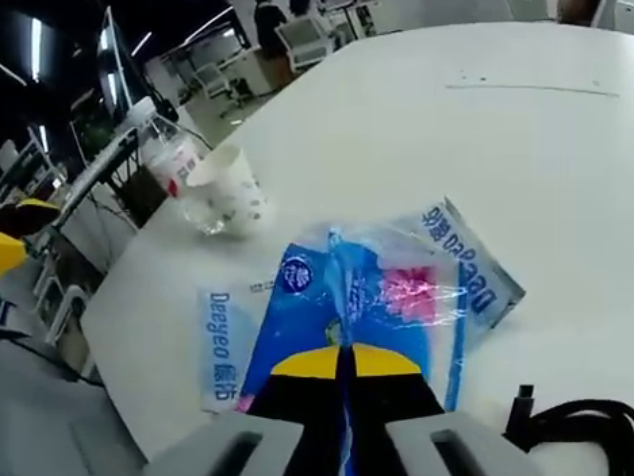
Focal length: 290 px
Guess how far point (x=100, y=191) is from the lens.
1.320 meters.
is point (x=341, y=118) further away than 0.19 meters from cam
Yes.
0.06 meters — is the crinkled blue plastic packet located at (x=358, y=294) closer than that to the camera?
No.
For the log: distance between the crinkled blue plastic packet located at (x=358, y=294) and point (x=341, y=118)?
0.354 meters.
